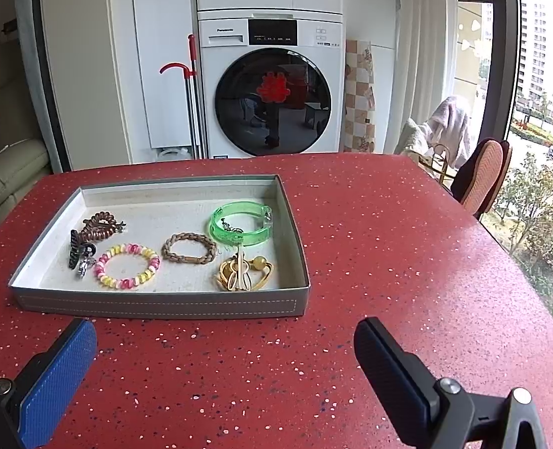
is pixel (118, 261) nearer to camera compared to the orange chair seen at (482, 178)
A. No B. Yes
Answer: B. Yes
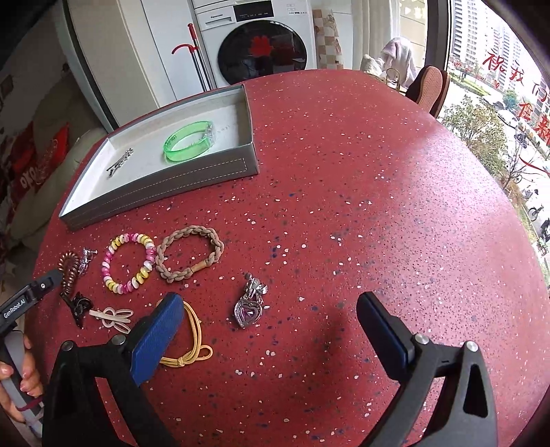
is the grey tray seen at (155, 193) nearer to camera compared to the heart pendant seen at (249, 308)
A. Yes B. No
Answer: B. No
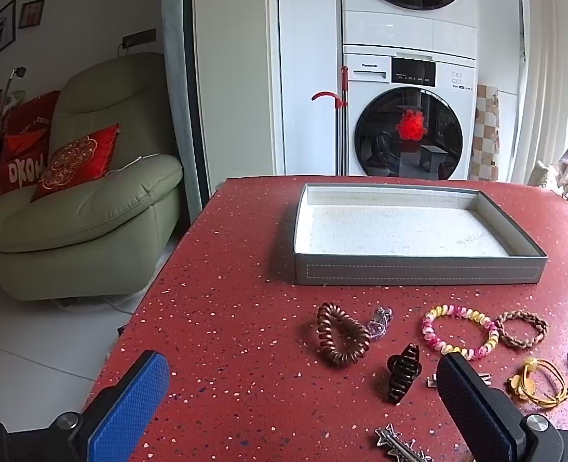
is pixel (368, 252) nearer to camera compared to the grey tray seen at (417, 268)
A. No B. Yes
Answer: A. No
